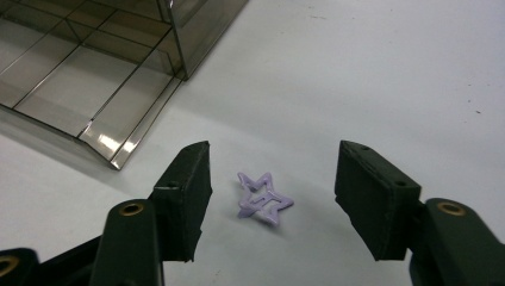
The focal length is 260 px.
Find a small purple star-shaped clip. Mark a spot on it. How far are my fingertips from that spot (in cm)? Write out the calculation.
Where the fingertips would meet: at (272, 157), depth ~ 11.2 cm
Small purple star-shaped clip: at (251, 205), depth ~ 12.0 cm
Forward = object depth - fingertip depth = 12.0 - 11.2 = 0.8 cm
Right of the fingertips ~ -0.9 cm
Down from the fingertips ~ 2.2 cm
Straight-line distance = sqrt(forward**2 + right**2 + down**2) = sqrt(0.8**2 + (-0.9)**2 + 2.2**2) = 2.5 cm
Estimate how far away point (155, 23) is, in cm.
13.0
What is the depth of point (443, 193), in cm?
12.5
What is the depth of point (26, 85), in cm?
15.5
